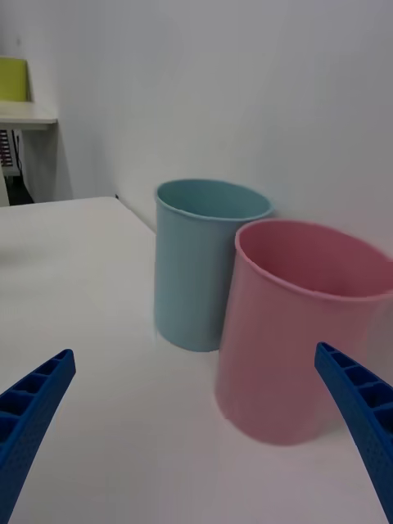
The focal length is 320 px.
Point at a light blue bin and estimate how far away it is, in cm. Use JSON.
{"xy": [196, 232], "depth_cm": 38.7}
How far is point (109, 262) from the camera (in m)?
0.68
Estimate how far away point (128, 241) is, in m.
0.77
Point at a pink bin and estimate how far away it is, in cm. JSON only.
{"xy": [284, 290], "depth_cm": 27.0}
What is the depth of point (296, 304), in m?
0.27
